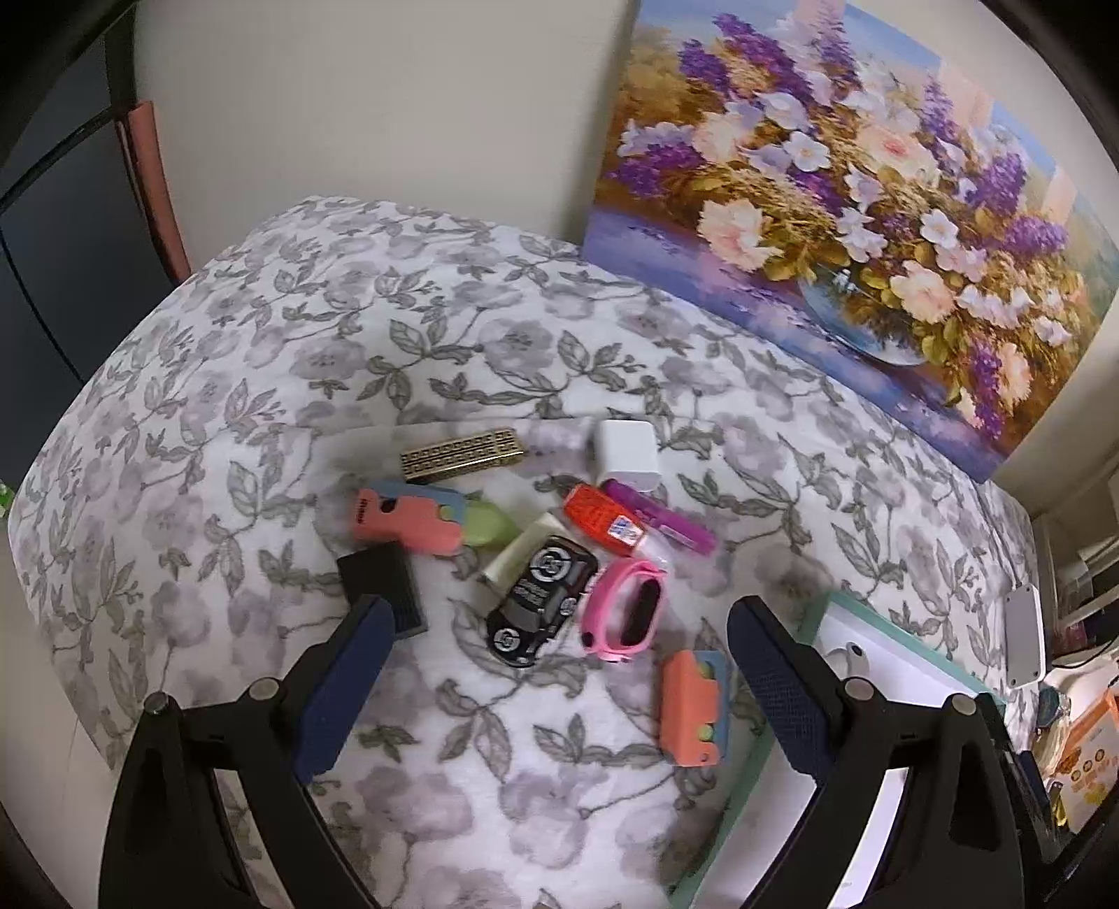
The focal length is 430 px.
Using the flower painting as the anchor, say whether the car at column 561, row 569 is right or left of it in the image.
Left.
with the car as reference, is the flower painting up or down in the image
Up.
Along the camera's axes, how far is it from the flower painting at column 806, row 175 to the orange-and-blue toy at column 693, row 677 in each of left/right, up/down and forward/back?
Left: 15.1 cm, down: 38.9 cm, back: 5.4 cm.
